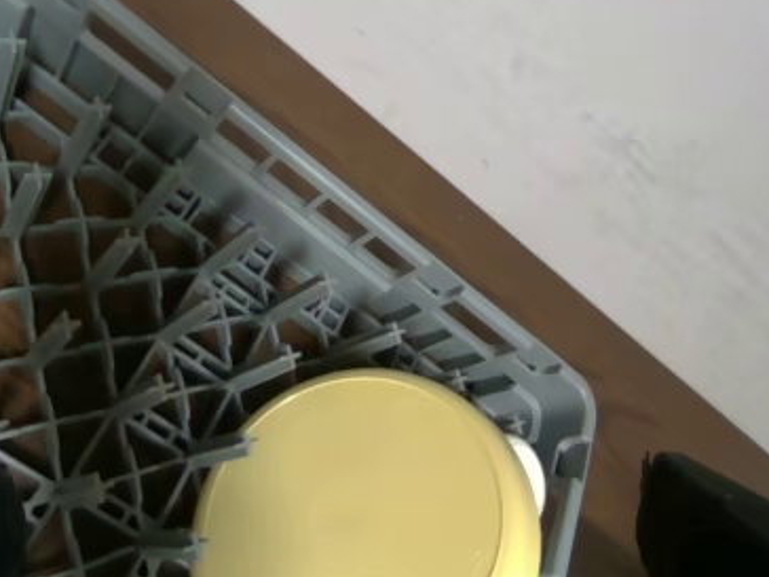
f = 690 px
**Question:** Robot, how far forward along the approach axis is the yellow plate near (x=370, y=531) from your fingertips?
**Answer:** 16.8 centimetres

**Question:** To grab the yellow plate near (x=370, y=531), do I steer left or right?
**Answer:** right

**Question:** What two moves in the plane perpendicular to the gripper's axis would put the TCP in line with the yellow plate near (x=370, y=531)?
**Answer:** 2.4 centimetres to the right, 19.7 centimetres down

